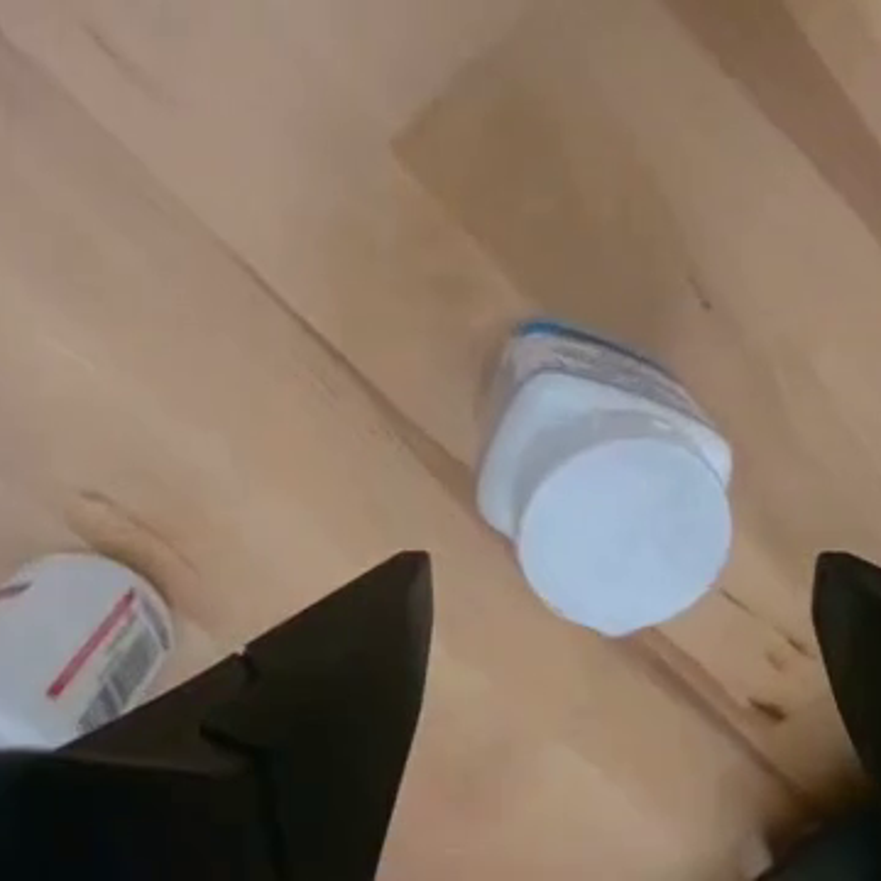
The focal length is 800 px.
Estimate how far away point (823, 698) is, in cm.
26.4
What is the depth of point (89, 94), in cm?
18.4
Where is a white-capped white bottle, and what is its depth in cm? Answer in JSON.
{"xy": [603, 498], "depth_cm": 13.6}
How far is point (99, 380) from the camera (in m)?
0.207
